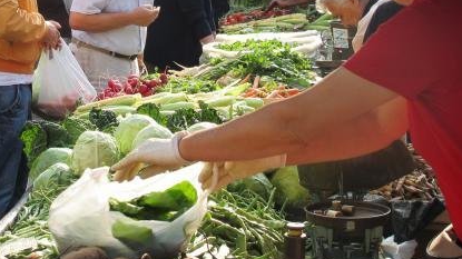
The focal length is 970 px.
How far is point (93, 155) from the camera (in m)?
4.617
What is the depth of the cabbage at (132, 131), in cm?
481.6
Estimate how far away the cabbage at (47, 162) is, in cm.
493.0
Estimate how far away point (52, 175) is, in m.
4.559
